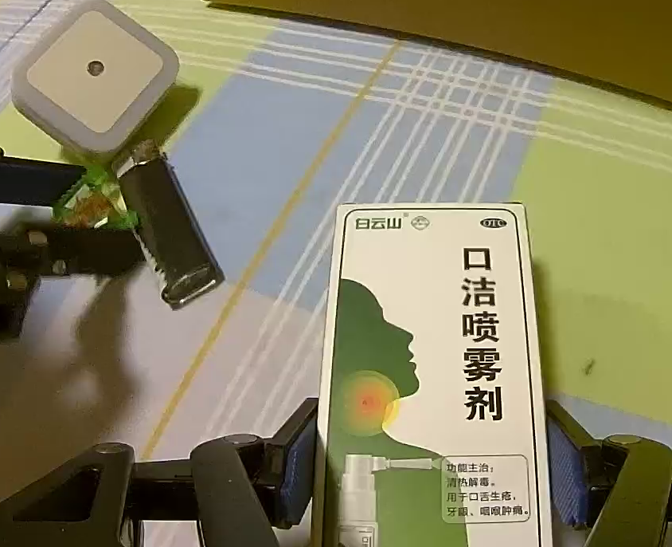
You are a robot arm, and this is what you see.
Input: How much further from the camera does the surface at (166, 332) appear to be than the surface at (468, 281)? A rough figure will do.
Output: 7 centimetres
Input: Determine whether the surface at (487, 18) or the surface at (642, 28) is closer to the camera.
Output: The surface at (642, 28)
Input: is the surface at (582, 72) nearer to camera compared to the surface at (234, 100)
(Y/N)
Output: Y
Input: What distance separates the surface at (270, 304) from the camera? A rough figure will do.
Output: 20 centimetres
